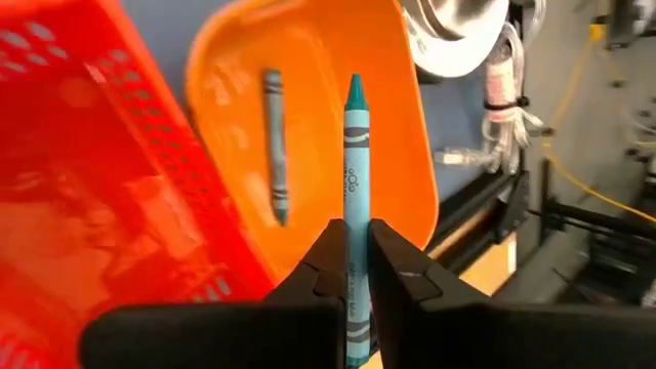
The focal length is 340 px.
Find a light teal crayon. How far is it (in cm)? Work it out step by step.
Position in the image: (272, 75)
Edges: (272, 69), (280, 222)
Size in the image = √((280 − 272)² + (222 − 69)²) = 153 px
Actual size ≈ 8.7 cm
Depth = focal length × actual size ÷ size in the image = 340 × 8.7 ÷ 153 = 19.3 cm
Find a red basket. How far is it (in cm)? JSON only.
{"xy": [124, 234], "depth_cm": 16.0}
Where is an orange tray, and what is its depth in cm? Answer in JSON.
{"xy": [324, 40], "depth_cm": 18.9}
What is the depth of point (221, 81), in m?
0.169
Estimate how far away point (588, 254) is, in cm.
254.2
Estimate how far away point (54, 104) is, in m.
0.135
